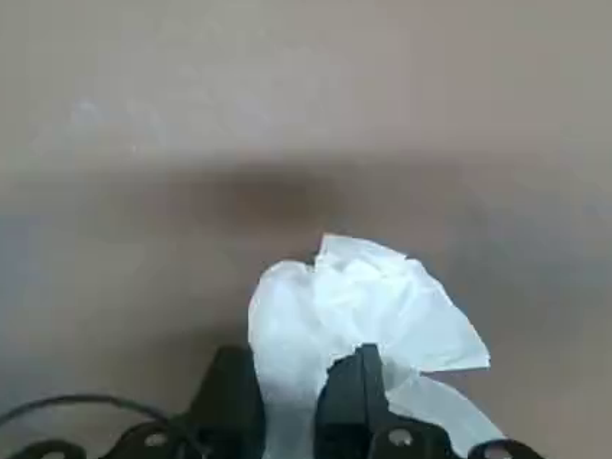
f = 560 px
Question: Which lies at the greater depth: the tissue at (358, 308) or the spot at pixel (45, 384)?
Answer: the spot at pixel (45, 384)

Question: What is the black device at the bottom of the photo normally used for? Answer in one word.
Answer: Gripping

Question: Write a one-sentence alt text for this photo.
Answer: A crumpled white tissue is held between black gripper fingers above a blurry brownish-grey surface.

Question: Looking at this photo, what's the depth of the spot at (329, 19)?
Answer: ~8 in

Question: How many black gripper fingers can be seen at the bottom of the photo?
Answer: Two fingers

